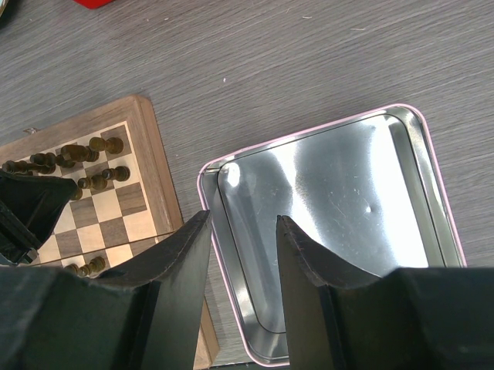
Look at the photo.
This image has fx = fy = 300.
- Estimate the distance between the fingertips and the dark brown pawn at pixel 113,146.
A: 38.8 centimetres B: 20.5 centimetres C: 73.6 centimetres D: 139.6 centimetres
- B
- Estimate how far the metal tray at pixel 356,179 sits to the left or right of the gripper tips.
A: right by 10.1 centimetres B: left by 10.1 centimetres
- A
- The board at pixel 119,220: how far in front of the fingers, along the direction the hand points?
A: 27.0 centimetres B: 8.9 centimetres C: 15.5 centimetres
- B
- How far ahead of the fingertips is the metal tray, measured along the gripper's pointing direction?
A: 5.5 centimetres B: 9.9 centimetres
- B
